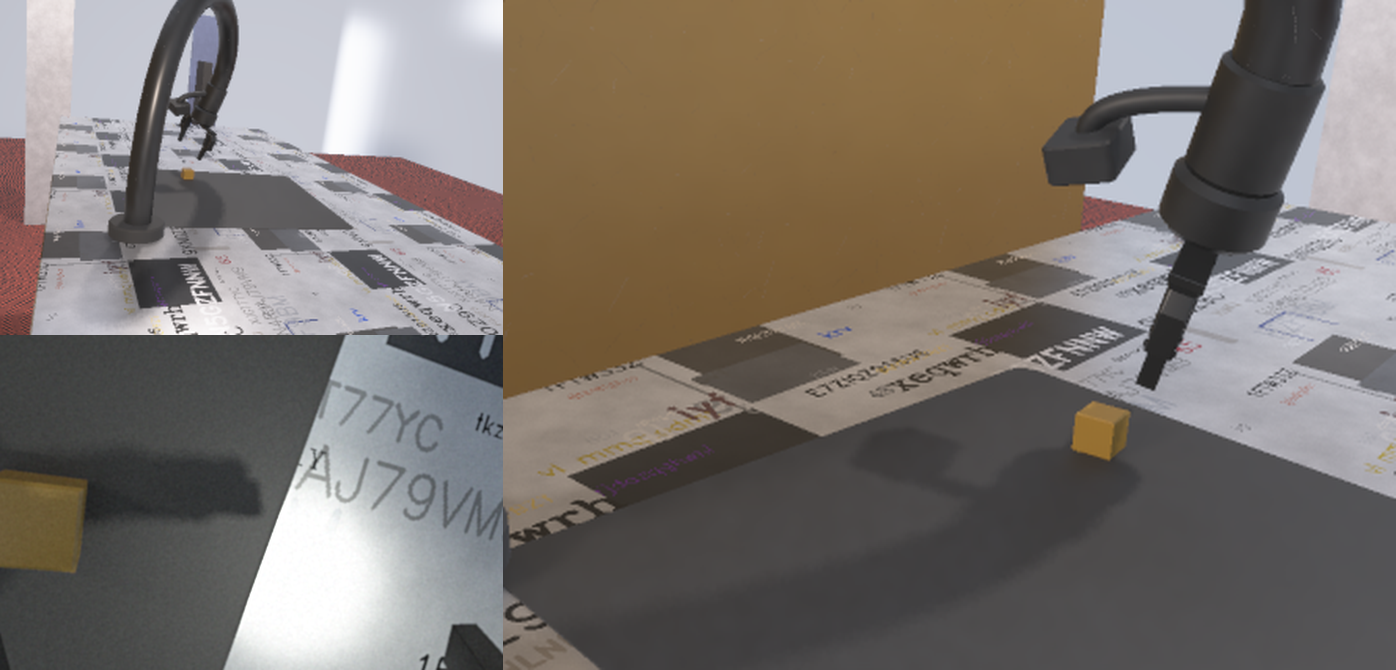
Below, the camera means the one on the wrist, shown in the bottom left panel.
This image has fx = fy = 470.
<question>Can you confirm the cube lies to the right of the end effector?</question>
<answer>no</answer>
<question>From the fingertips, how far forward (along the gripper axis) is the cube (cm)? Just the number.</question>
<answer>3.0</answer>
